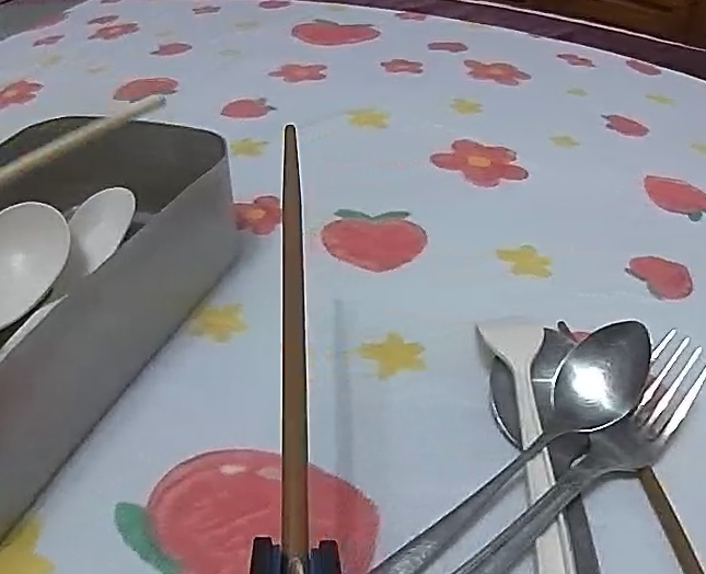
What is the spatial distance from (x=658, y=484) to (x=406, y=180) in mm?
217

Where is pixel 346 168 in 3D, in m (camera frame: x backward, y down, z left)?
(-0.379, -0.067, 0.003)

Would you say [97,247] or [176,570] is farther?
[97,247]

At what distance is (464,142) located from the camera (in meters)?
0.411

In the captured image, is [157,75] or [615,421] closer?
[615,421]

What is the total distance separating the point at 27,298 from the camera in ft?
0.863

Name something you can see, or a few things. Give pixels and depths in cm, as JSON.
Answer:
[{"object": "dark brown chopstick", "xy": [291, 357], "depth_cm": 15.1}, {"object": "tablecloth", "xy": [517, 183], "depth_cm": 37.2}]

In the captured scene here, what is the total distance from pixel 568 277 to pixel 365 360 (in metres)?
0.112

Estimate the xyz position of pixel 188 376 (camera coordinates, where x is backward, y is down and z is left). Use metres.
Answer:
(-0.247, 0.033, 0.062)

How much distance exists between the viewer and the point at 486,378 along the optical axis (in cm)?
25.1

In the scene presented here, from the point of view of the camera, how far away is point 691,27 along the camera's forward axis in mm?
1059

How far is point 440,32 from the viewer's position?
1.992 feet

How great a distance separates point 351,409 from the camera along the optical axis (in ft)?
0.777

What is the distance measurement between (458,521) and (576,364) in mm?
65

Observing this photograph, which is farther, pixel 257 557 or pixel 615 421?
pixel 615 421

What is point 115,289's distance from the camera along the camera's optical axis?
22.0 cm

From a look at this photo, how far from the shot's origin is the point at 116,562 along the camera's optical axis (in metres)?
0.184

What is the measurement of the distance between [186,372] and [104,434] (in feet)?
0.133
